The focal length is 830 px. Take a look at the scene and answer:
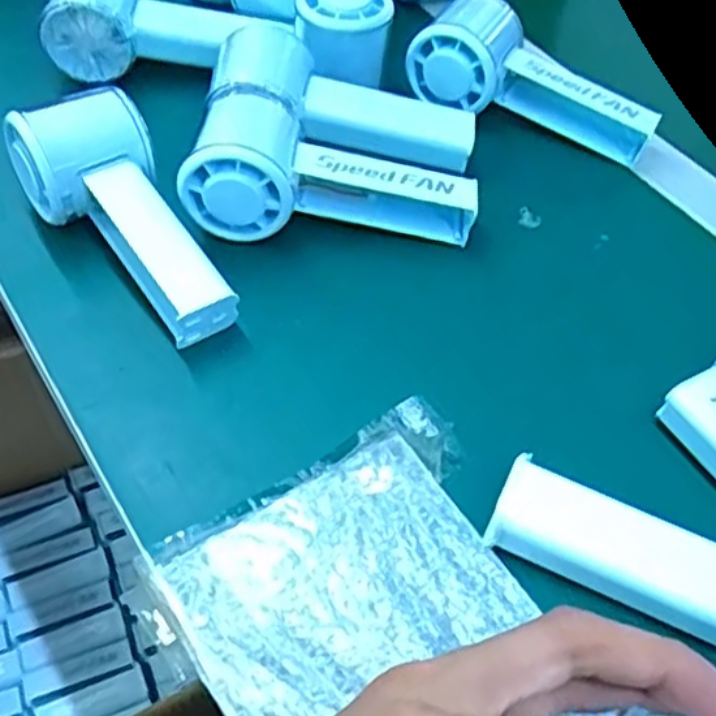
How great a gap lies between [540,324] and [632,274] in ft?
0.211

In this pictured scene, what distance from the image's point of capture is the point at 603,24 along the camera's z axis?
0.995 m

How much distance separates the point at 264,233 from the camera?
43.4cm

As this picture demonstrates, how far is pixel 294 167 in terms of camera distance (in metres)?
0.421

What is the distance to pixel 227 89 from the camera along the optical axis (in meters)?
0.441

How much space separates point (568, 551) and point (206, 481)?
0.491ft

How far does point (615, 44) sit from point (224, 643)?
3.033 ft

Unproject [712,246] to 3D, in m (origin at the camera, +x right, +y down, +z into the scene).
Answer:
(0.197, -0.062, 0.457)

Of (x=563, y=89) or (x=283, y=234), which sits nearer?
(x=283, y=234)

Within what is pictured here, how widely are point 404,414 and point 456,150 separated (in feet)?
0.565

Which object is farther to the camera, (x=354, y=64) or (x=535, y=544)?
(x=354, y=64)

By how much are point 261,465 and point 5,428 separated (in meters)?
0.584

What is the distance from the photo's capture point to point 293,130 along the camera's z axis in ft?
1.493

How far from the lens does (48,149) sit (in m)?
0.420

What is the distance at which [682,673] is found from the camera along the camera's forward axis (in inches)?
9.21

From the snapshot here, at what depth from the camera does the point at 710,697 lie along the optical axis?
0.769 ft

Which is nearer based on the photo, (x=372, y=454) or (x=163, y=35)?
(x=372, y=454)

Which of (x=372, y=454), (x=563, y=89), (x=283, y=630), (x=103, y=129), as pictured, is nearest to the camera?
(x=283, y=630)

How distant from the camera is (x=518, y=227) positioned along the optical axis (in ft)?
1.519

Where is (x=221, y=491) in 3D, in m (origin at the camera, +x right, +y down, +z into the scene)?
(-0.057, 0.056, 0.346)

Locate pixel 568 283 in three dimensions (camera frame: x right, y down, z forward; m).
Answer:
(0.114, -0.040, 0.446)

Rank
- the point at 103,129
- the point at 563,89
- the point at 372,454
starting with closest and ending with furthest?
1. the point at 372,454
2. the point at 103,129
3. the point at 563,89
